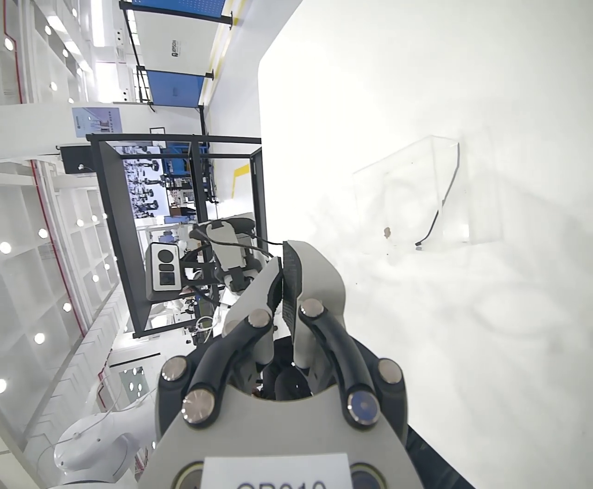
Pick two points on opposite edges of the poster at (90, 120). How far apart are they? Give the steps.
Real span ≈ 64.8 cm
Edges: (74, 122), (120, 117)
Apparent span = √((120 - 74)² + (122 - 117)²) = 46 px
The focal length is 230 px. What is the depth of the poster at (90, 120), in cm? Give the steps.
Depth = focal length · real span / apparent span = 230 · 64.8 / 46 = 324.0 cm
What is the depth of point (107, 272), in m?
4.624
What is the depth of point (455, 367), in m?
0.214
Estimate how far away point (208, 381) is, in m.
0.062
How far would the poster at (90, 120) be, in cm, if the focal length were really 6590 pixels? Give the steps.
Depth = focal length · real span / apparent span = 6590 · 64.8 / 46 = 9283.3 cm
